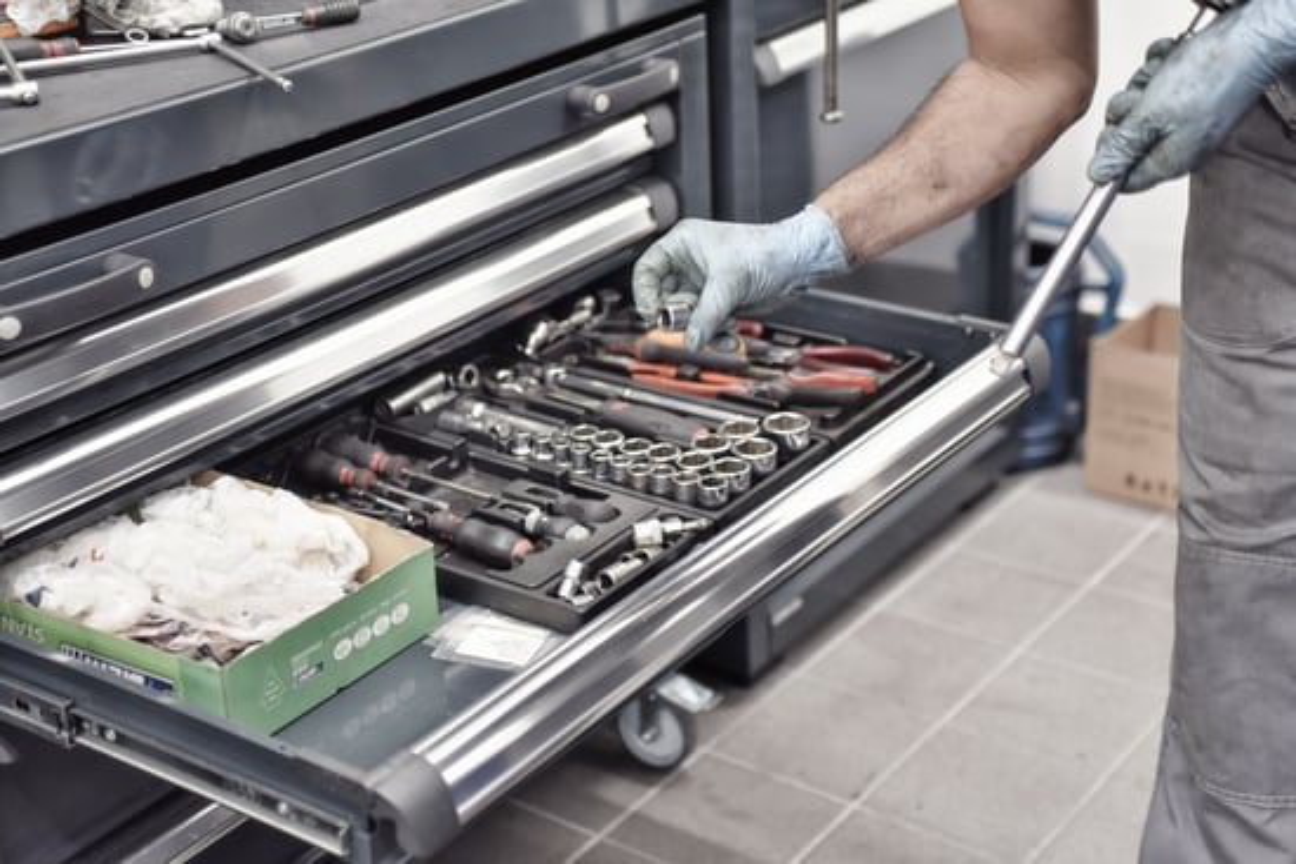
From the socket set at (590, 450) to the blue nitrile glove at (736, 267) it is 0.7 feet.
